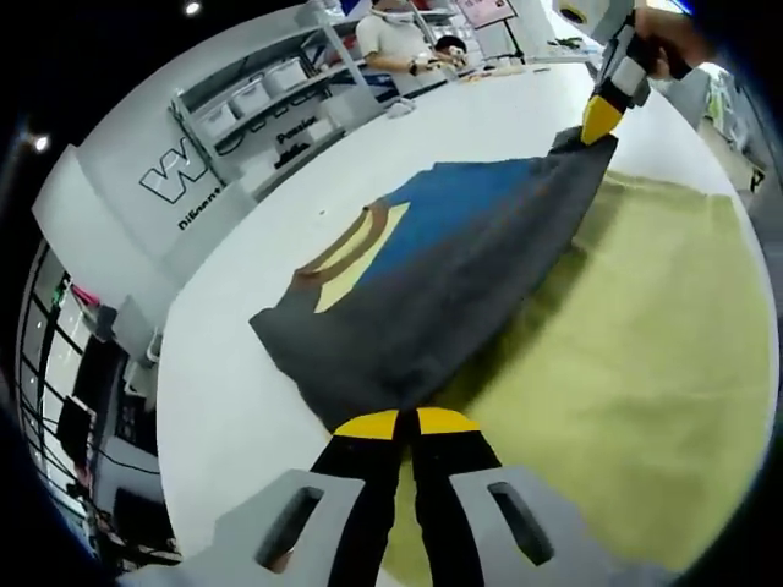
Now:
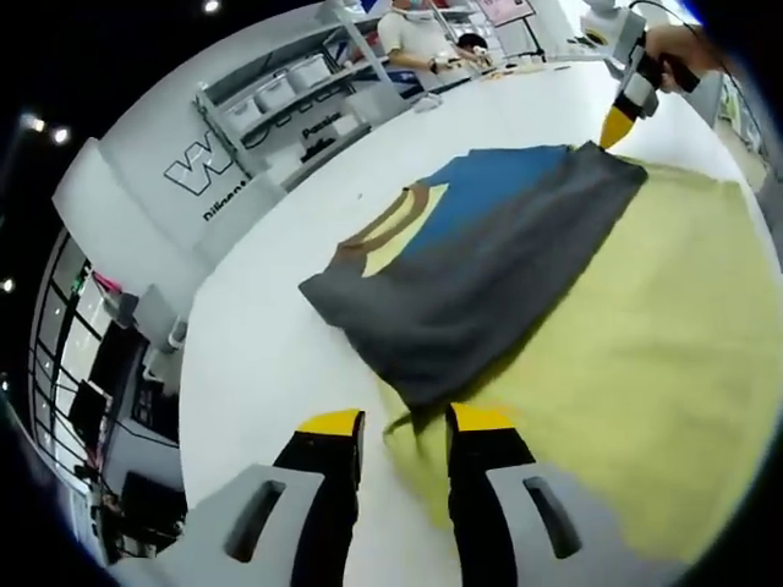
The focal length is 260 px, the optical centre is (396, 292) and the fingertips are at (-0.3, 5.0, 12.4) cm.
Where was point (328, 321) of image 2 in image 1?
[276, 362]
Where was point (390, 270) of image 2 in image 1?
[343, 304]
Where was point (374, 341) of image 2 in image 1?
[316, 385]
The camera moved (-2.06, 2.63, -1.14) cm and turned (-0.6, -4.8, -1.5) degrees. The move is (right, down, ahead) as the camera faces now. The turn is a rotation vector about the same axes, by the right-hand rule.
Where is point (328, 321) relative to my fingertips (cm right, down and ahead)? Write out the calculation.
In image 1: (276, 362)
Lens distortion: too large to triangulate
Estimated depth ≈ 20.2 cm
Right of the camera ≈ -5.5 cm
Down from the camera ≈ 2.2 cm
From the fingertips = (right, down, depth) - fingertips = (-5.5, 2.2, 20.2) - (-0.3, 5.0, 12.4) = (-5.2, -2.8, 7.8) cm
If I closed now, would that point be between the fingertips? no
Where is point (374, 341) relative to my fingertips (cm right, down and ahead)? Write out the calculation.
In image 1: (316, 385)
Lens distortion: too large to triangulate
Estimated depth ≈ 15.6 cm
Right of the camera = (x - centre x) × depth / focal length = (374 - 396) × 15.6 / 260 = -1.3 cm
Down from the camera = (y - centre y) × depth / focal length = (341 - 292) × 15.6 / 260 = 2.9 cm
From the fingertips = (right, down, depth) - fingertips = (-1.3, 2.9, 15.6) - (-0.3, 5.0, 12.4) = (-1.0, -2.1, 3.2) cm
If I closed now, would that point be between the fingertips? no
